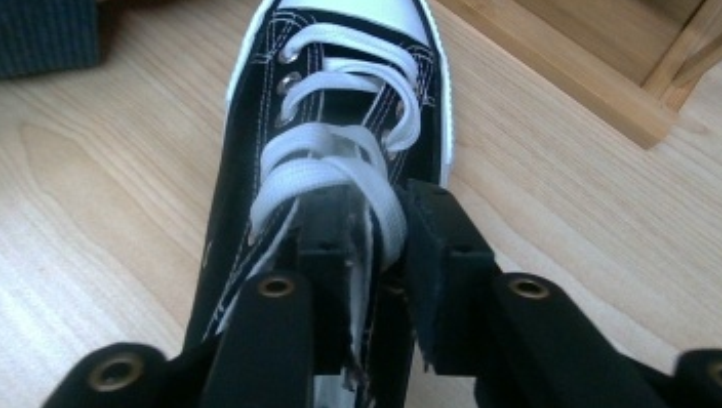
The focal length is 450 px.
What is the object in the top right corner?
A light wooden frame or box
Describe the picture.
A robot gripper with black jaws is over a black sneaker with white laces on a light wood-look surface, with a wooden object at the upper right.
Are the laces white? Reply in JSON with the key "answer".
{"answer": "yes"}
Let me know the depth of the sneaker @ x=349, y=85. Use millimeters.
Roughly 143 millimeters.
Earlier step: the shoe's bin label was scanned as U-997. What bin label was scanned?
The scanned bin label was U-997.
